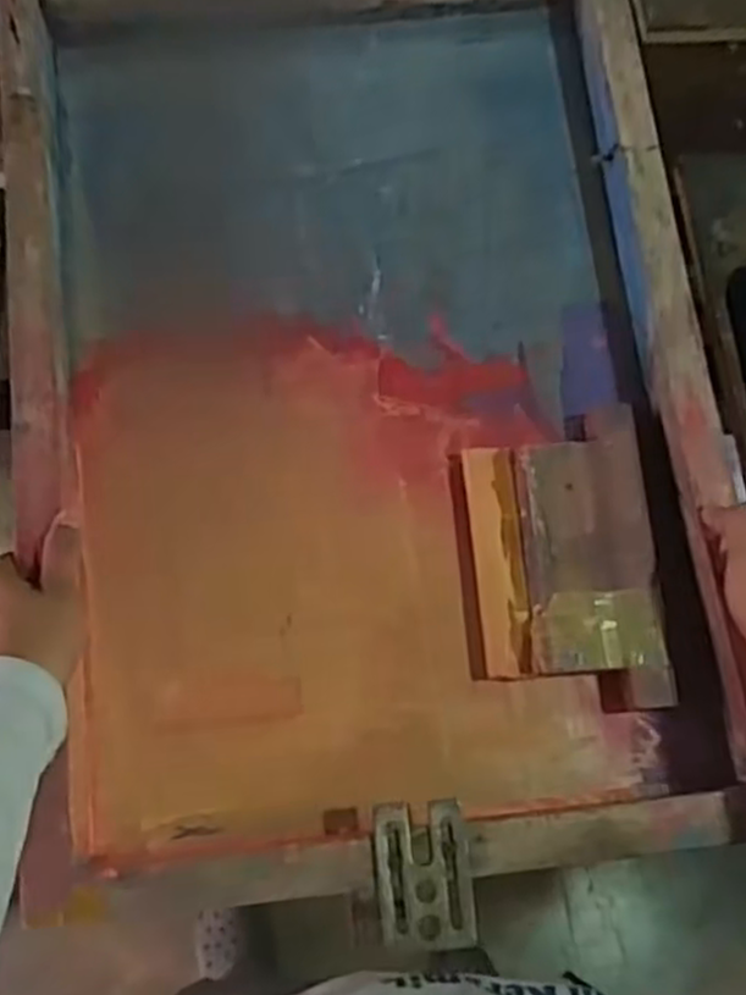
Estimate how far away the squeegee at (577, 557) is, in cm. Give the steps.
Endpoints: (598, 409), (643, 710)
Real size ≈ 19.5 cm
Size in pixels = √((643 - 598)² + (710 - 409)²) = 304 px
Focal length ≈ 880 px
Distance = focal length × real size / size in pixels = 880 × 19.5 / 304 = 56.4 cm
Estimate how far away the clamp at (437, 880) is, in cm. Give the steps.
Endpoints: (431, 803), (445, 951)
Real size ≈ 8.4 cm
Size in pixels = √((445 - 431)² + (951 - 803)²) = 149 px
Distance = focal length × real size / size in pixels = 880 × 8.4 / 149 = 49.6 cm
